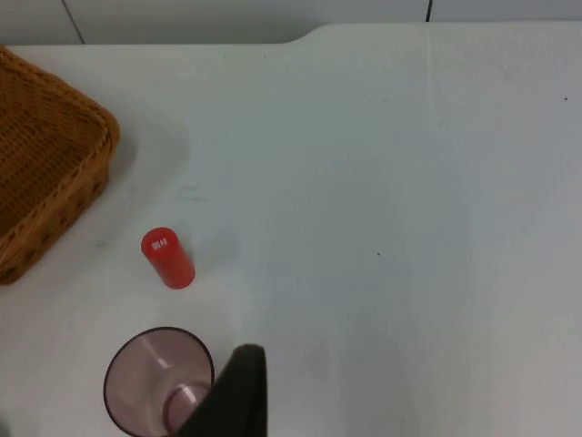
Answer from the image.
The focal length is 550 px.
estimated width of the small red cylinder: 0.03 m.
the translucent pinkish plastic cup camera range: 0.42 m.
